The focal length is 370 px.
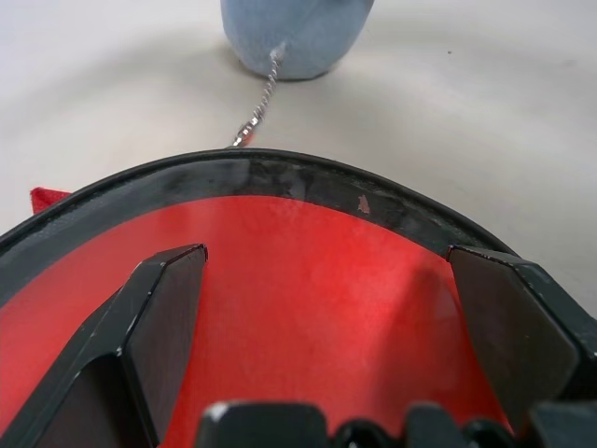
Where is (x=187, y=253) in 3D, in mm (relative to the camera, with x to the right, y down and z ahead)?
(-30, 8, 99)

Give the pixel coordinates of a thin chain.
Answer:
[268,91]

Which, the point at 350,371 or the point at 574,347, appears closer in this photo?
the point at 574,347

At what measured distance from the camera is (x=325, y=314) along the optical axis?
0.103 metres

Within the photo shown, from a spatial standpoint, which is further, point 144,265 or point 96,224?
point 96,224

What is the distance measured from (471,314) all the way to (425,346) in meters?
0.015

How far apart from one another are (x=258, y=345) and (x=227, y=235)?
0.126 feet

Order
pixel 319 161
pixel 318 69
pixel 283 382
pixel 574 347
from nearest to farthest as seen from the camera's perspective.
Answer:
1. pixel 574 347
2. pixel 283 382
3. pixel 319 161
4. pixel 318 69

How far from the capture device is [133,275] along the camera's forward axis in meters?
0.074

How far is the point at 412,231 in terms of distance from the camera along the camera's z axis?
0.119 metres

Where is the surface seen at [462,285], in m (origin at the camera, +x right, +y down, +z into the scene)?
(0.045, 0.017, 0.102)

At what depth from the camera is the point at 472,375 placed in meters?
0.088

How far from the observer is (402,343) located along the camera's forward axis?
9.9 cm

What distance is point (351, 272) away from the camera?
0.111 m

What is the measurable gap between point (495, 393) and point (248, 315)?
0.205 ft

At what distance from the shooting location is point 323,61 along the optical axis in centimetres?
17.9

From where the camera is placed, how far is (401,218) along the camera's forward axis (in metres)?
0.122
